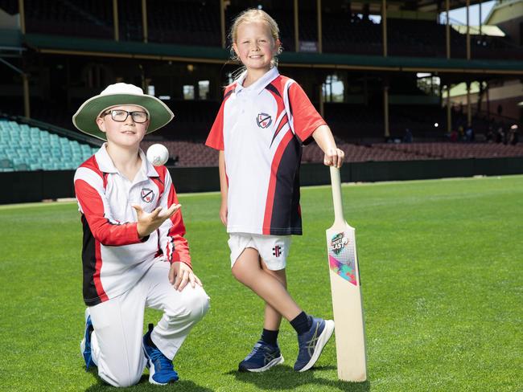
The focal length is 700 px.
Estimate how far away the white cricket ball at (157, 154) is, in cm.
380.9
